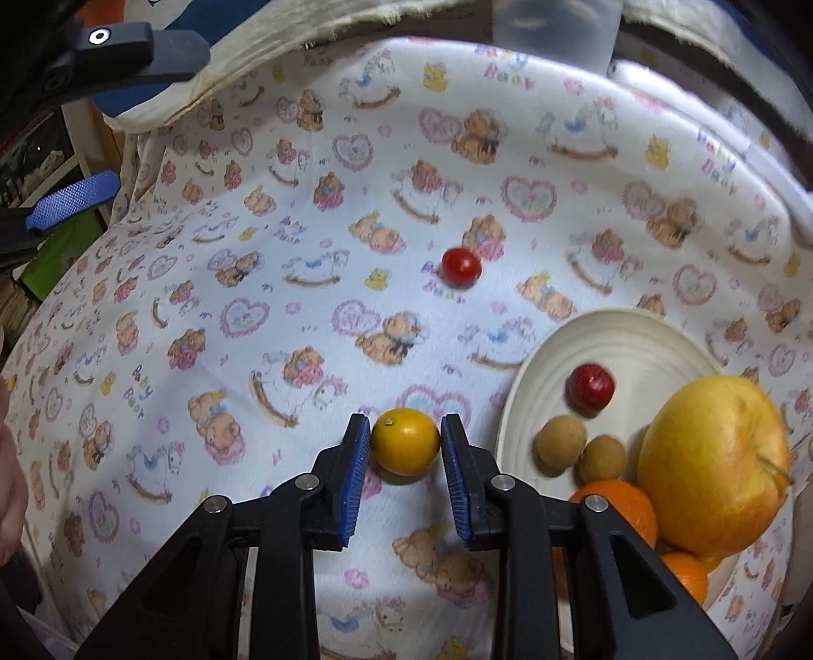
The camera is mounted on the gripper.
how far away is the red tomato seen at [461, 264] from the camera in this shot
7.3 inches
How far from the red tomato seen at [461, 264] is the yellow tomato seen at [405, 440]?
4.7 inches
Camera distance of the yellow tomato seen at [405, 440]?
4.4 inches
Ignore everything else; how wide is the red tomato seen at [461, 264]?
1.0 inches
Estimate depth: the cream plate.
6.2 inches
